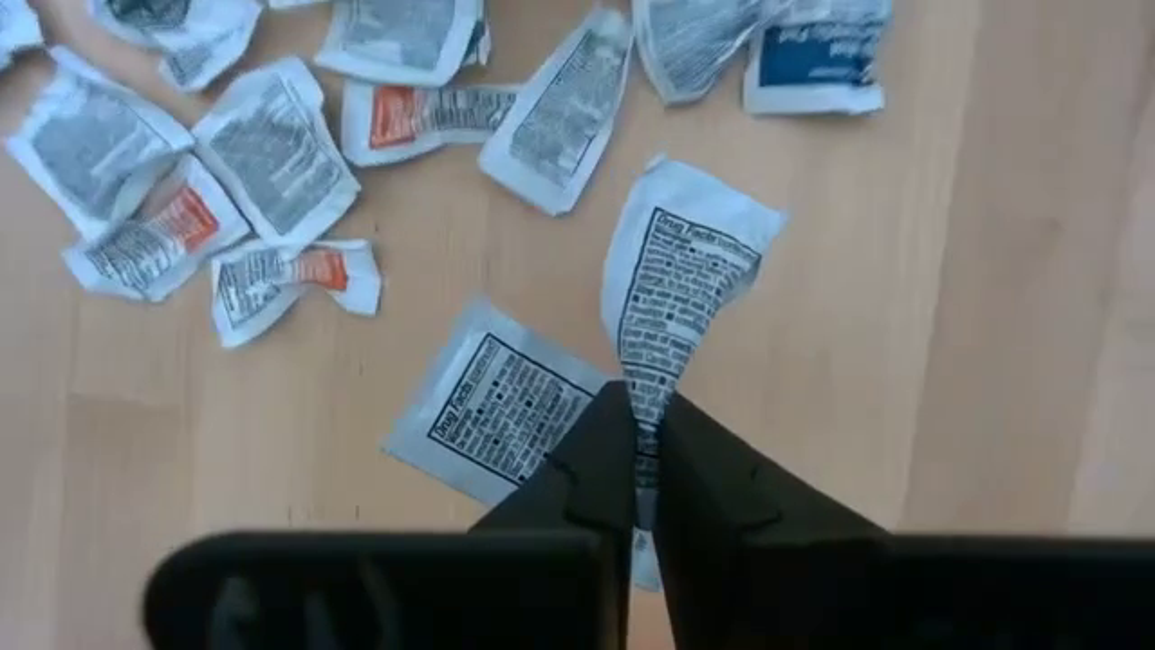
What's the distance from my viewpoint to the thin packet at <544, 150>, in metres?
The depth is 0.178 m.
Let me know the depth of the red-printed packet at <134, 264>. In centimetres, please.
Depth: 19.4 cm.
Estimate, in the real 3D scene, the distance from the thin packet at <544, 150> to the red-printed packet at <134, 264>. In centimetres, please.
The distance is about 14.2 cm.
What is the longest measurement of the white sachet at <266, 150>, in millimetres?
Looks like 56 mm.
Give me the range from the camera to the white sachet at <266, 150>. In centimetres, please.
Estimated at 18.6 cm.
